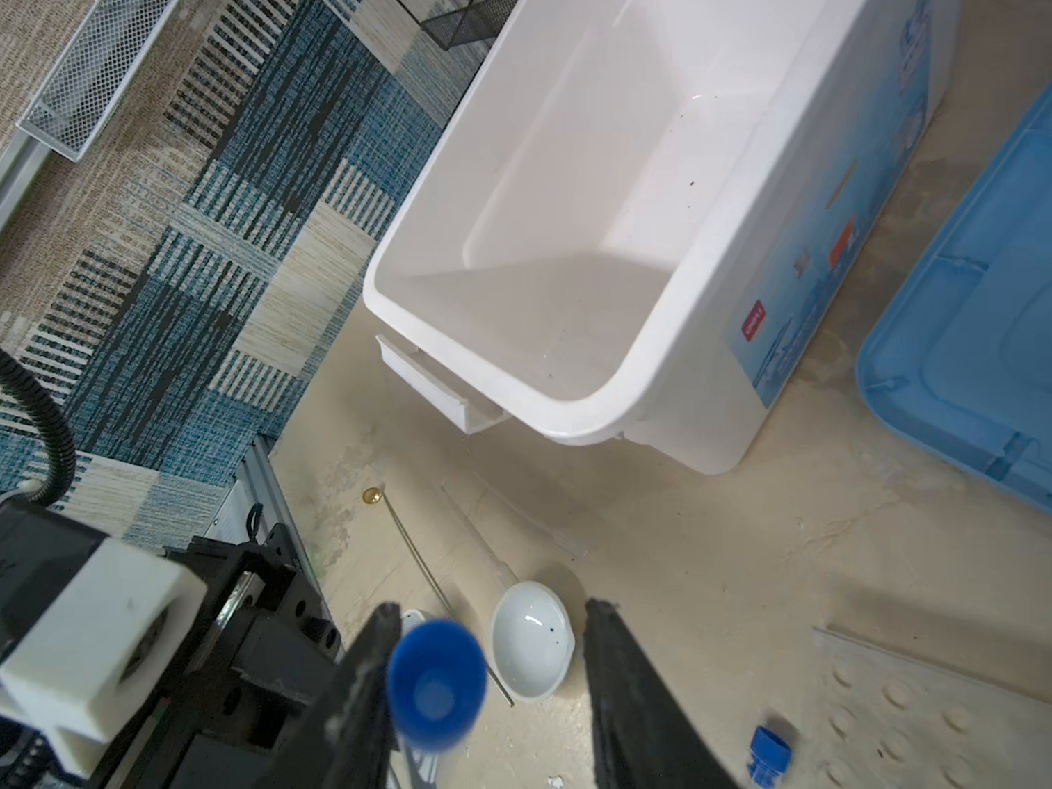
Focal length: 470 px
Quick check: width of the blue lid at (438, 665)? -> Side to side, the width of the blue lid at (438, 665) is about 1.5 centimetres.
how far is it the thin metal rod at (373, 495) to the blue lid at (438, 665) -> The estimated distance from the blue lid at (438, 665) to the thin metal rod at (373, 495) is 46.3 centimetres.
